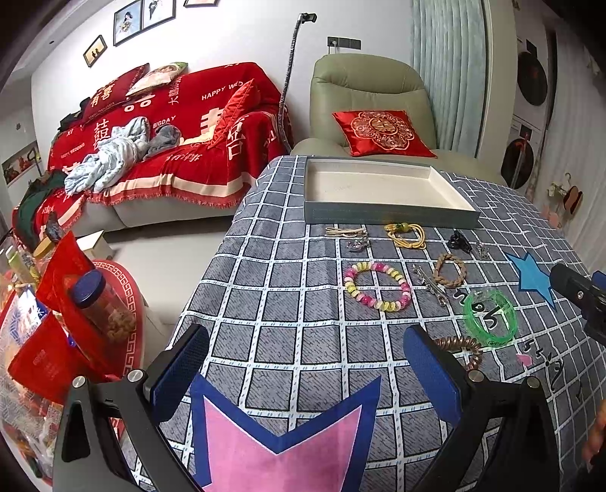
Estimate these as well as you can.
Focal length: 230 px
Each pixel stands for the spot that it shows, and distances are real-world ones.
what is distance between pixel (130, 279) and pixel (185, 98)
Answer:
About 1361 millimetres apart.
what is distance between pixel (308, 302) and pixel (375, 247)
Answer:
About 117 millimetres apart.
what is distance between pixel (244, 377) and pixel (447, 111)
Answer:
About 1609 millimetres apart.
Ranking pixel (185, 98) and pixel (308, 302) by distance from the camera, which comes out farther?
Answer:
Pixel (185, 98) is the more distant one.
